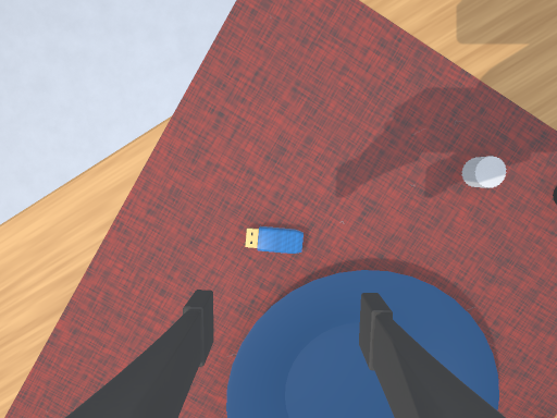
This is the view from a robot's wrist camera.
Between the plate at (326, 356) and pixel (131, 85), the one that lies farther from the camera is pixel (131, 85).
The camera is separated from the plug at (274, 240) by 228 mm.
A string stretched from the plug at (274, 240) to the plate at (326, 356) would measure 101 mm.
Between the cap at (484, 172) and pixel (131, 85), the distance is 1055 mm.
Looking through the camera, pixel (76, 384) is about 246 mm away.
